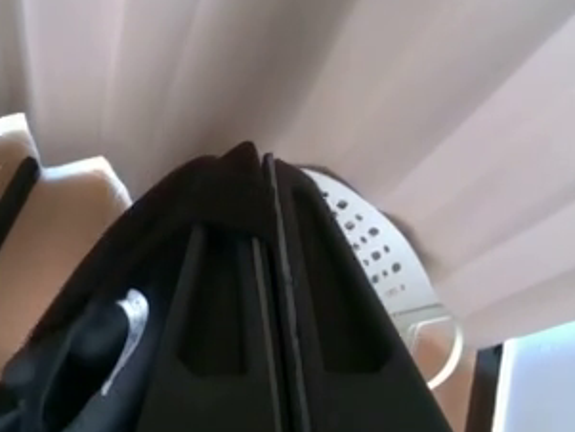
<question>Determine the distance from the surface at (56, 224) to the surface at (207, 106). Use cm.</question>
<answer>48.0 centimetres</answer>
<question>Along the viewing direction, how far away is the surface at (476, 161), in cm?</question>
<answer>88.5 centimetres</answer>
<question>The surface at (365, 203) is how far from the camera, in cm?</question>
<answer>108.9 centimetres</answer>
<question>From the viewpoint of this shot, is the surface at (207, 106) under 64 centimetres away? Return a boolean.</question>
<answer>False</answer>
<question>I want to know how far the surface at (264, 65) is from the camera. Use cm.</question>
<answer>85.6 centimetres</answer>
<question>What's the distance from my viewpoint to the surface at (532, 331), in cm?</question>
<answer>121.2 centimetres</answer>
